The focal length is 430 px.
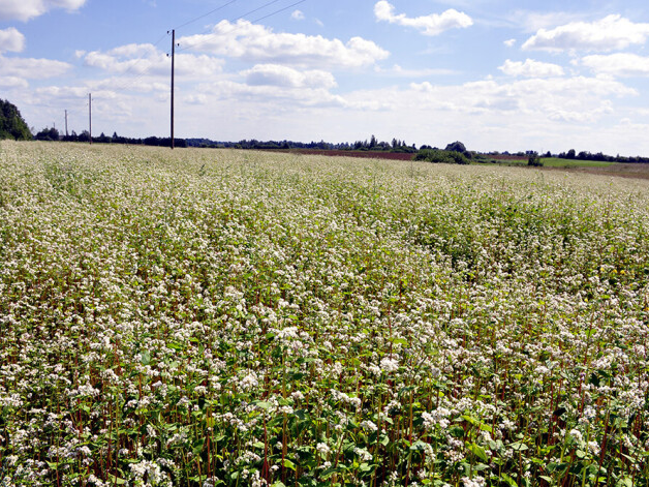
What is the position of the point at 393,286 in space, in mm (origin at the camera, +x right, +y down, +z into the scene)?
(1252, 790, 7907)

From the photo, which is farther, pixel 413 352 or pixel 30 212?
pixel 30 212

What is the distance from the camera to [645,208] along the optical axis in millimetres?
16689

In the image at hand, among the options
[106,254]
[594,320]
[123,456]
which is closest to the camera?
[123,456]

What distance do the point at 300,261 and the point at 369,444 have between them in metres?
5.05

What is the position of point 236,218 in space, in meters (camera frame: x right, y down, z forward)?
(-2.39, -0.67, 11.75)

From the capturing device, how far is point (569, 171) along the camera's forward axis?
4244 cm

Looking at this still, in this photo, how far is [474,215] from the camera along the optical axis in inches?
552

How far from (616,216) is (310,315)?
12.9 meters

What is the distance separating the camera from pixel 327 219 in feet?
40.4

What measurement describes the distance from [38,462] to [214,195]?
10516 millimetres

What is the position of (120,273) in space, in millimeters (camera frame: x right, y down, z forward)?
(-3847, 564, 8197)

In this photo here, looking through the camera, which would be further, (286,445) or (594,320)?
(594,320)

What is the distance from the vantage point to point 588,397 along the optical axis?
441 centimetres

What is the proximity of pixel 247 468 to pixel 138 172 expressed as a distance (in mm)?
18425

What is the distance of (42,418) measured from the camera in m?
4.80

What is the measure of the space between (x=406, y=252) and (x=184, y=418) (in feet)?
22.7

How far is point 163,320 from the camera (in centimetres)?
552

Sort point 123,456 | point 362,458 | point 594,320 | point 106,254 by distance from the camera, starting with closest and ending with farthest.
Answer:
point 362,458
point 123,456
point 594,320
point 106,254

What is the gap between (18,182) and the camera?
1589 centimetres

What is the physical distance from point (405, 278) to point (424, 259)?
1272 millimetres

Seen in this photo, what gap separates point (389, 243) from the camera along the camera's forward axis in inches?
423
